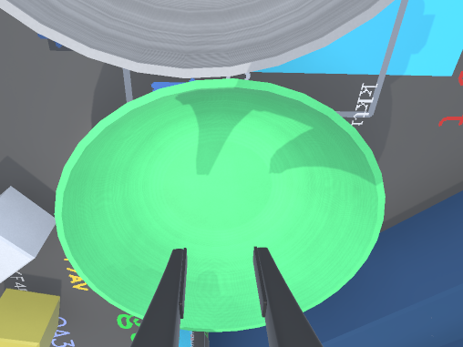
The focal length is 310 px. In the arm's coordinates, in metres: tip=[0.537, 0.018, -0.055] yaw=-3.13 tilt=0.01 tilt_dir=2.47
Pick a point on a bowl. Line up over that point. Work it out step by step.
Bowl: at (220, 199)
Going straight down, the gripper lands at: (216, 202)
Gap right in the picture ≈ 0.002 m
Gap up in the picture ≈ 0.002 m
Picture right, in the arm's axes = (cos(yaw), sin(yaw)) = (cos(-3.13), sin(-3.13)) = (-1.000, -0.012)
Picture up, in the arm's axes = (-sin(yaw), cos(yaw)) = (0.012, -1.000)
Move = gap right × picture right + gap up × picture up = 0.002 × (-1.000, -0.012) + 0.002 × (0.012, -1.000) = (-0.002, -0.002) m
New position = tip + move = (0.537, 0.018) + (-0.002, -0.002) = (0.535, 0.016) m
Distance to move = √((-0.002)² + (-0.002)²) = 0.003 m
Lined up to begin with (within 0.02 m)? 0.003 < 0.02, so yes
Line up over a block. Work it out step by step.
Block: at (3, 237)
Going straight down, the gripper lands at: (216, 202)
Gap right in the picture ≈ -0.110 m
Gap up in the picture ≈ 0.002 m
Picture right, in the arm's axes = (cos(yaw), sin(yaw)) = (cos(-3.13), sin(-3.13)) = (-1.000, -0.012)
Picture up, in the arm's axes = (-sin(yaw), cos(yaw)) = (0.012, -1.000)
Move = gap right × picture right + gap up × picture up = -0.110 × (-1.000, -0.012) + 0.002 × (0.012, -1.000) = (0.110, -0.001) m
New position = tip + move = (0.537, 0.018) + (0.110, -0.001) = (0.647, 0.017) m
Distance to move = √(0.110² + (-0.001)²) = 0.110 m
Lined up to begin with (within 0.02 m)? 0.110 ≥ 0.02, so no
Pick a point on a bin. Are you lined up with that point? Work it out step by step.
Bin: at (400, 285)
Going straight down, the gripper lands at: (216, 202)
Gap right in the picture ≈ 0.104 m
Gap up in the picture ≈ -0.036 m
Picture right, in the arm's axes = (cos(yaw), sin(yaw)) = (cos(-3.13), sin(-3.13)) = (-1.000, -0.012)
Picture up, in the arm's axes = (-sin(yaw), cos(yaw)) = (0.012, -1.000)
Move = gap right × picture right + gap up × picture up = 0.104 × (-1.000, -0.012) + (-0.036) × (0.012, -1.000) = (-0.104, 0.035) m
New position = tip + move = (0.537, 0.018) + (-0.104, 0.035) = (0.433, 0.053) m
Distance to move = √((-0.104)² + 0.035²) = 0.110 m
Lined up (within 0.02 m)? 0.110 ≥ 0.02, so no
